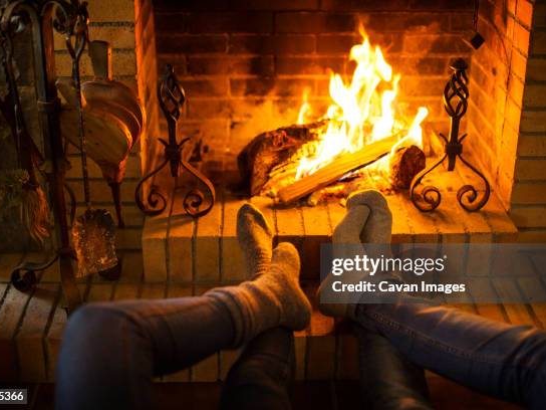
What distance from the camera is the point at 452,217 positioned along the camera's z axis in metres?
2.26

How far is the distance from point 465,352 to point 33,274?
1.17 meters

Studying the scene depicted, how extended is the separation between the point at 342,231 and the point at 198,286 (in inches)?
17.0

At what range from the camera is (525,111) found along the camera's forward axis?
220 cm

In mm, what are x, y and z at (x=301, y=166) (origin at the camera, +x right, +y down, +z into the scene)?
(86, -116, 2425)

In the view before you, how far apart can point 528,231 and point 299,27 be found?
0.95 m

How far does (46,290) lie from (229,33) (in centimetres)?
99

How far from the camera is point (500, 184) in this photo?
237 centimetres

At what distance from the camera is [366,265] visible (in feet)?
6.78

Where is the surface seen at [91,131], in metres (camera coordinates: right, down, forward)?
(-0.42, -0.17, 1.87)

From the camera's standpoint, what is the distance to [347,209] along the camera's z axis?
2166mm

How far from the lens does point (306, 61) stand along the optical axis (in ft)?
8.57

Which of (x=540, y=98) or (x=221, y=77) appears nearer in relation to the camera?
(x=540, y=98)

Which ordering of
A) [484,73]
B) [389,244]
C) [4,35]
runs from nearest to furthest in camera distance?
[4,35], [389,244], [484,73]

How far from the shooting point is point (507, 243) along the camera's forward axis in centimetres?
222

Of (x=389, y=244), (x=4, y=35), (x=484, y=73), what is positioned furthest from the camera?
(x=484, y=73)

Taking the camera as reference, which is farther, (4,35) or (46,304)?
(46,304)

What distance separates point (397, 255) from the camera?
2185 millimetres

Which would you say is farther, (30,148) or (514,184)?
(514,184)

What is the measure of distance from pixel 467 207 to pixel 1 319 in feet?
4.28

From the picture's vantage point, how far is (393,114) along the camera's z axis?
262 centimetres

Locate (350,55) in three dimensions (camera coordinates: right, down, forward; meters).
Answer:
(0.25, -0.48, 2.60)

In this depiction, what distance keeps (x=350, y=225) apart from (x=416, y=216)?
0.26 meters
